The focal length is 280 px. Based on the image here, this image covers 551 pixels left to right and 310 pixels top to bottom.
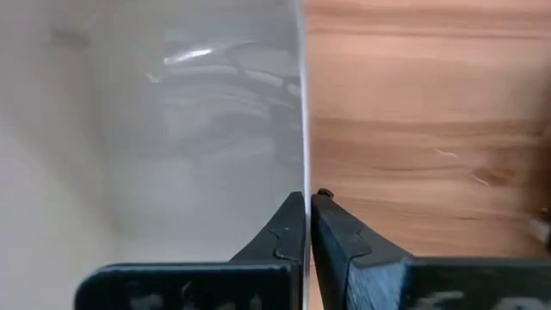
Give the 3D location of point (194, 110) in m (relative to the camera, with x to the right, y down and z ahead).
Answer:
(-0.058, -0.031, 0.187)

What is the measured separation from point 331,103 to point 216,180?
9.2cm

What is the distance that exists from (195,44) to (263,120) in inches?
2.61

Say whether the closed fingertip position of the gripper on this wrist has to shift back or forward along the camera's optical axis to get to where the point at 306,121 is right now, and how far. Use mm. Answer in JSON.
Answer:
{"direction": "forward", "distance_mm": 70}

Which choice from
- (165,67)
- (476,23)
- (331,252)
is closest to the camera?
(331,252)

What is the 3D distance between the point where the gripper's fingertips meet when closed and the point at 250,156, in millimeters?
84

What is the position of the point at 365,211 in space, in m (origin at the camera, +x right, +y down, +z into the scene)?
(0.056, 0.036, 0.183)

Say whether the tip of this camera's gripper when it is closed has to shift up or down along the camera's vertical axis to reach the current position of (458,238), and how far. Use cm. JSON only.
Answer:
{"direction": "down", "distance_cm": 3.4}

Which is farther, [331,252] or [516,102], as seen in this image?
[516,102]

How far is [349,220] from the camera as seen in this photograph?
0.260ft

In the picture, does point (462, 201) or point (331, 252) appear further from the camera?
point (462, 201)

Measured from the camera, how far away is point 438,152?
17.1 centimetres

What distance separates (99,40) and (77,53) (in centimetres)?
2.0

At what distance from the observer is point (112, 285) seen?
35 mm

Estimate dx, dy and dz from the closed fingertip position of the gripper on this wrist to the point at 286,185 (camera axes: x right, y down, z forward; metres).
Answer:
(-0.007, 0.001, 0.075)

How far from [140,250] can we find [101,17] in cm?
16.7

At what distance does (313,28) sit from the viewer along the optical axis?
172 millimetres

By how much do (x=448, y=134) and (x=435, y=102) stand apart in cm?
2.1

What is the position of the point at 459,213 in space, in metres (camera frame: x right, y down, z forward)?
(0.112, 0.036, 0.174)

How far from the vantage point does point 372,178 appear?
0.589 feet

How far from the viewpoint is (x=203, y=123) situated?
18.7 centimetres

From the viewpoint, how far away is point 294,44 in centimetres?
17.2

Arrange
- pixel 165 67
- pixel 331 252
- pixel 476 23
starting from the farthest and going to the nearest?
pixel 165 67
pixel 476 23
pixel 331 252

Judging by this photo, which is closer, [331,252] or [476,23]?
[331,252]

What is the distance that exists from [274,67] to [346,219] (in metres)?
0.123

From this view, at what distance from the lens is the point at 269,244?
6.5cm

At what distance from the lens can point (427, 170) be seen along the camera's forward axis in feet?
0.568
